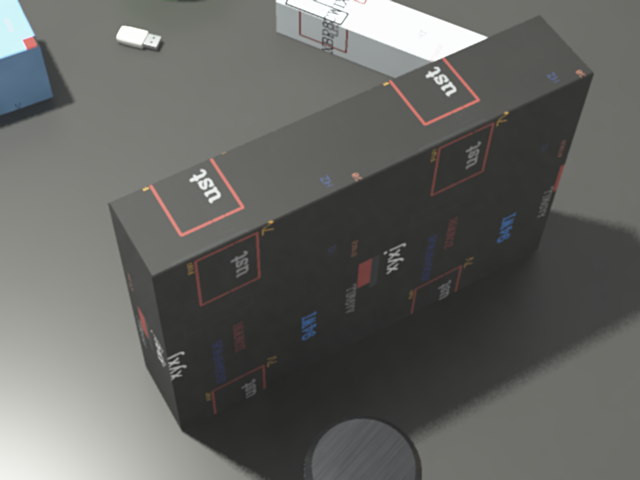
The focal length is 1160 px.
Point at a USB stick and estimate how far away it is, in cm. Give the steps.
Position in the image: (138, 38)
Edges: (118, 33), (159, 43)
Span in pixels = √((159 - 118)² + (43 - 33)²) = 42 px
Real span ≈ 3.6 cm
Depth = focal length · real span / span in pixels = 1160 · 3.6 / 42 = 99.4 cm
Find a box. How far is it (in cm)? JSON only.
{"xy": [372, 32], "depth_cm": 94.3}
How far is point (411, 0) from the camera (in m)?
1.016
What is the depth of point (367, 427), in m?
0.660
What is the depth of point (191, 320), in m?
0.680
